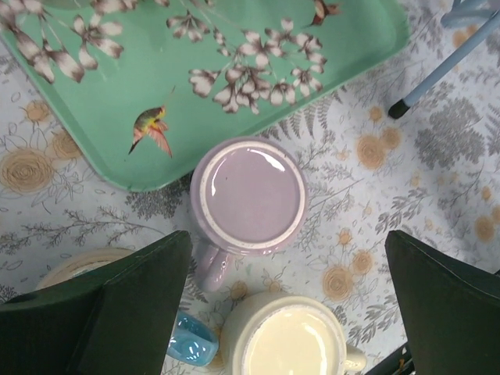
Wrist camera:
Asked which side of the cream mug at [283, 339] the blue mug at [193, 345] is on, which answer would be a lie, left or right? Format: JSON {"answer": "right"}
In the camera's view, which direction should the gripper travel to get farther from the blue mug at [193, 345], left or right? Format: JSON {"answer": "right"}
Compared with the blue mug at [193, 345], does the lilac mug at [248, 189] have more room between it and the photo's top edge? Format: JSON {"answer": "no"}
